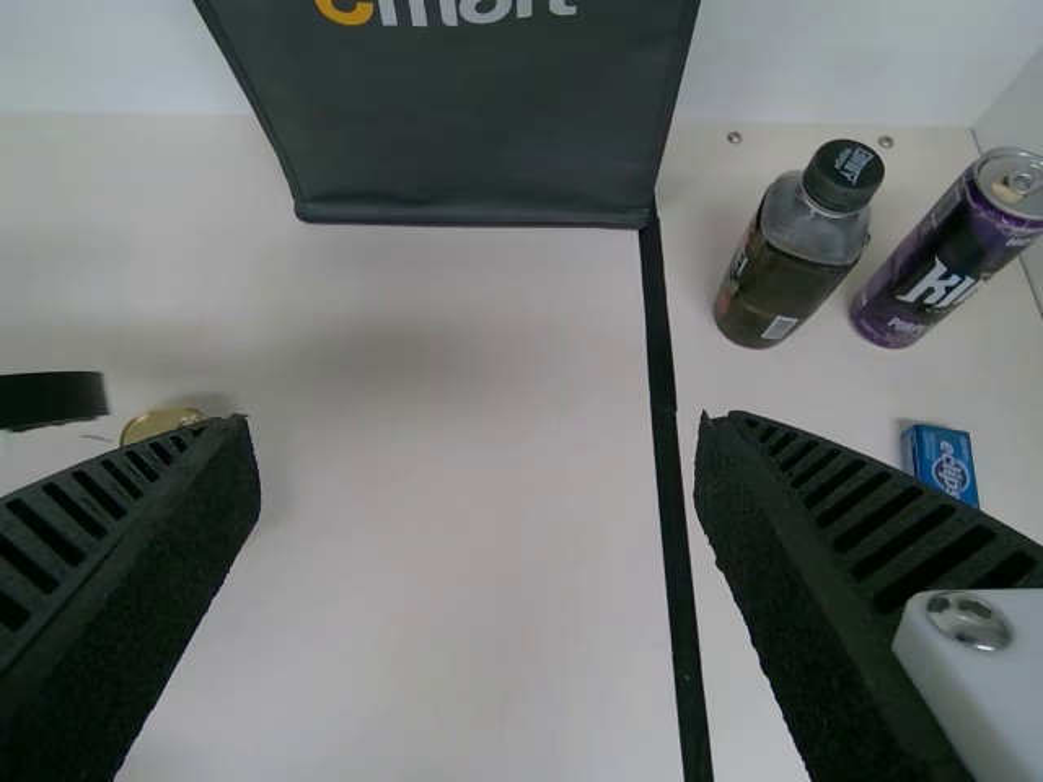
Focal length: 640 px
**Question:** Would tapping the small blue box seen at x=936, y=455 from the left move it closer to the middle of the image?
**Answer:** no

**Question:** After img = np.flipud(img), which side of the purple can seen at x=986, y=219 is the bottle seen at x=805, y=237 on, right or left?
**Answer:** left

**Question:** Which way should the wrist shift in the image, right or left, to go from hovering above the purple can seen at x=986, y=219 to hovering above the bottle seen at x=805, y=237?
**Answer:** left

**Question:** If this image were projected onto a see-through screen, is the small blue box seen at x=936, y=455 on the right or left for viewers behind the screen?
**Answer:** left

